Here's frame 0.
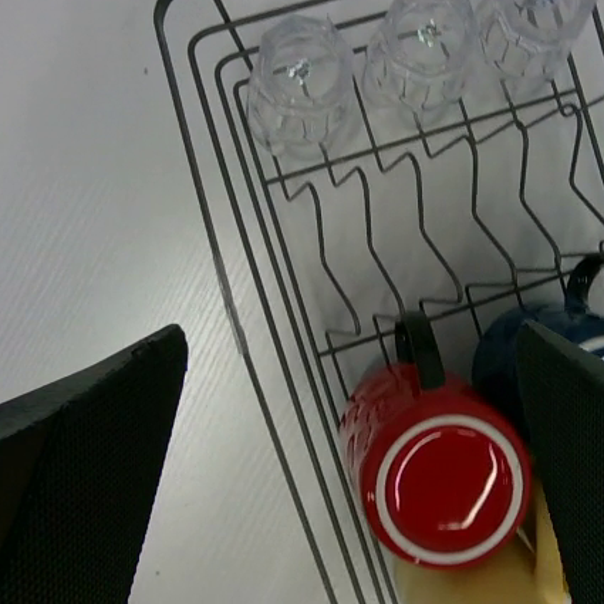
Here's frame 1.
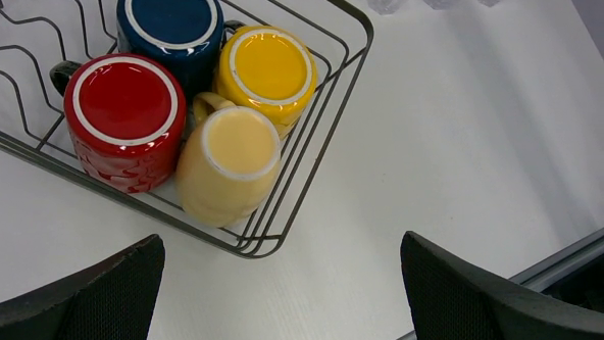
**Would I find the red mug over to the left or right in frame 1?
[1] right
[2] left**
[2]

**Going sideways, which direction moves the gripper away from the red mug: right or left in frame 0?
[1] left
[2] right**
[1]

